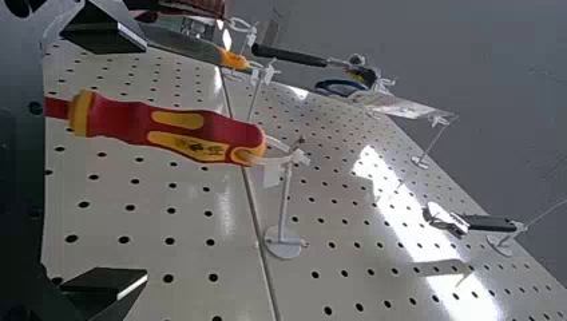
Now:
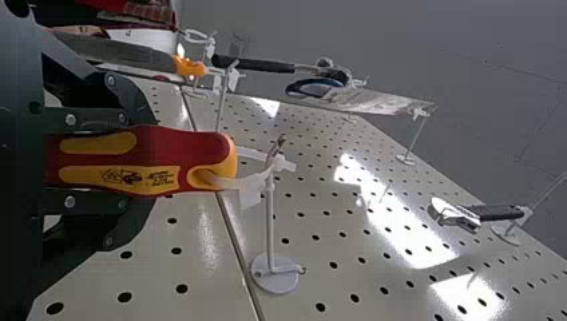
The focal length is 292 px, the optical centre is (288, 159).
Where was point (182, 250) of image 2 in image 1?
[212, 213]
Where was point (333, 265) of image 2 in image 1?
[332, 245]
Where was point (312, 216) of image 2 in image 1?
[321, 202]
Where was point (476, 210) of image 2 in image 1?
[469, 219]
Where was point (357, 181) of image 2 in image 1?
[368, 176]
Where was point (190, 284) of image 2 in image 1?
[217, 240]
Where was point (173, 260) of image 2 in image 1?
[205, 220]
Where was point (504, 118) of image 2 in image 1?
[539, 132]
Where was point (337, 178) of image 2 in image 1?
[350, 172]
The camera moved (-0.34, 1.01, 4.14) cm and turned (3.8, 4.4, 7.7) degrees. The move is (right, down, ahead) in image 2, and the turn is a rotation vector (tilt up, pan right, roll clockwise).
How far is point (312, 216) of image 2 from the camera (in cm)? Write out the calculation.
Match in image 1: (321, 202)
Lens distortion: small
Without the rotation = (321, 202) rotated by (-3.8, -4.4, -7.7) degrees = (306, 218)
Parallax in x = 306 - 312 = -6 px, too small to triangulate
Depth by eye ≈ 26.9 cm
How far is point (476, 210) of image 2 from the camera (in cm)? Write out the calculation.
Match in image 1: (469, 219)
Lens distortion: small
Without the rotation = (469, 219) rotated by (-3.8, -4.4, -7.7) degrees = (449, 214)
Parallax in x = 449 - 476 = -27 px
Pixels from centre = 449 - 288 = 161 px
Depth = (focal length · move right - pixels from centre · move ahead) / parallax = (292 · (-0.34) - 161 · 4.14) / (-27) = (-99.28 - 666.54) / (-27) = -765.82 / (-27) = 28.4 cm
